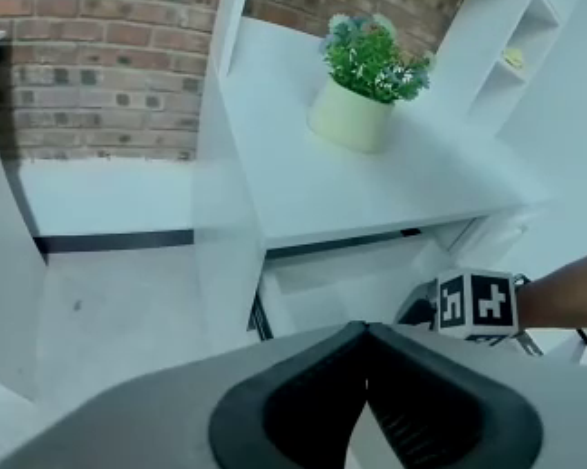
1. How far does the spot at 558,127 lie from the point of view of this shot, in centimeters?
73.7
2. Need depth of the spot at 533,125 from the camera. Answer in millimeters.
836
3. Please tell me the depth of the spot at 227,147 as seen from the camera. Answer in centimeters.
35.3
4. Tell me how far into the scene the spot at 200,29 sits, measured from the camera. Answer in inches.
23.0
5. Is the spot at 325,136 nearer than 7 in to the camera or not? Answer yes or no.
No.
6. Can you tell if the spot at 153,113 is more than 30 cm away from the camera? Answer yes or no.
Yes.
